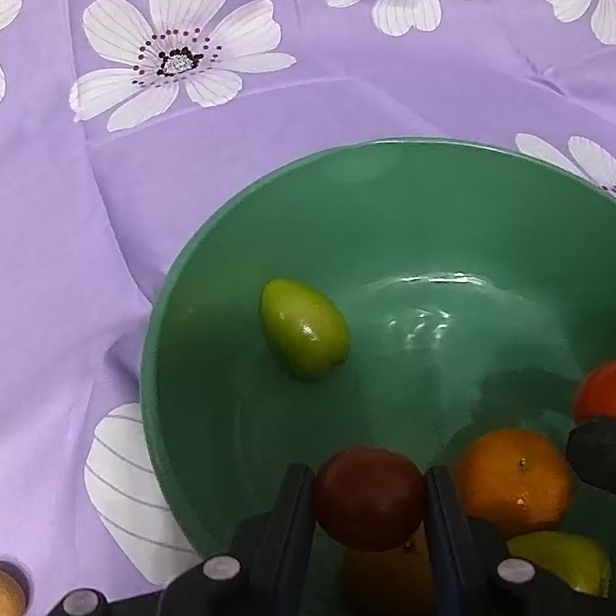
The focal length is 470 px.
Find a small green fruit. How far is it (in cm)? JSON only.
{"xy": [302, 325], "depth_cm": 19.1}
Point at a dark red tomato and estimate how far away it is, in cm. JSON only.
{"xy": [366, 491], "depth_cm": 10.7}
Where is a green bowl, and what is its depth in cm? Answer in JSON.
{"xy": [482, 275], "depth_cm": 23.2}
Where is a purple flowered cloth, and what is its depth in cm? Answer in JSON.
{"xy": [6, 104], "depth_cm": 29.7}
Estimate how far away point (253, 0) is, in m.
0.41
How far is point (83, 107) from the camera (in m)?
0.34
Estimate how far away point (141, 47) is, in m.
0.37
